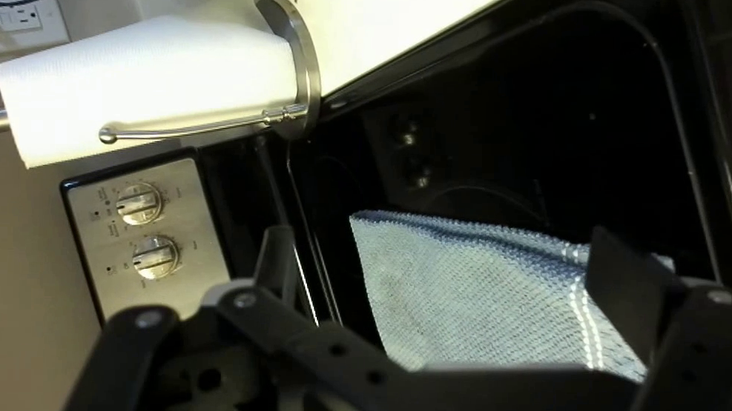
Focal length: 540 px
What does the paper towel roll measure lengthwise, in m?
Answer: 0.30m
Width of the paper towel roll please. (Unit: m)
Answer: 0.12m
